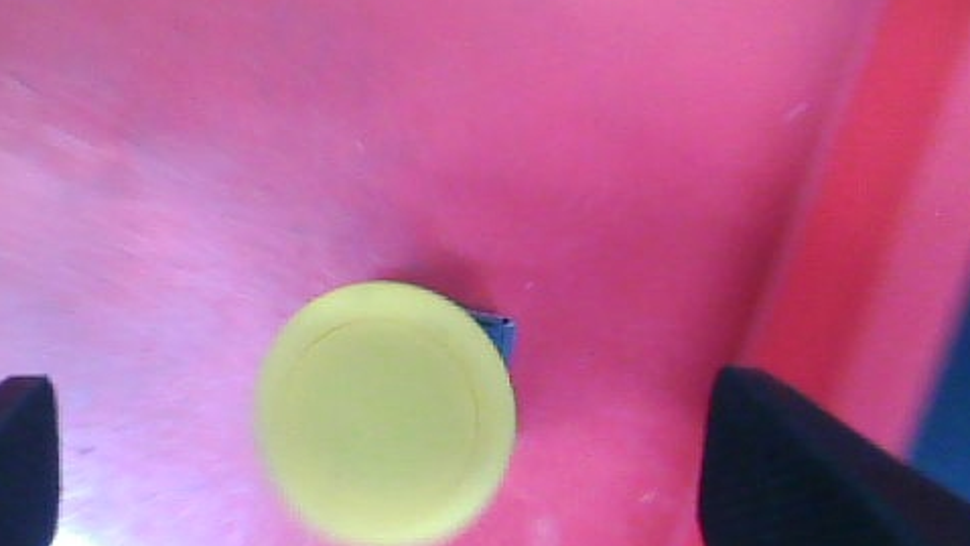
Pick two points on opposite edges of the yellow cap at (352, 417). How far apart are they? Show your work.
Actual size ≈ 4.0 cm
Endpoints: (254, 417), (516, 417)
Size in the image = 516 − 254 = 262 px
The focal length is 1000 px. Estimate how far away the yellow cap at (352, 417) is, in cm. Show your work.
Depth = focal length × actual size / size in the image = 1000 × 4.0 / 262 = 15.3 cm
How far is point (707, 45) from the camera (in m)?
0.226
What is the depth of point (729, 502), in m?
0.113
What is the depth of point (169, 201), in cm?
23.6
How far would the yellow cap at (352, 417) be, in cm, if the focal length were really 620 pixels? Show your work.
Depth = focal length × actual size / size in the image = 620 × 4.0 / 262 = 9.5 cm
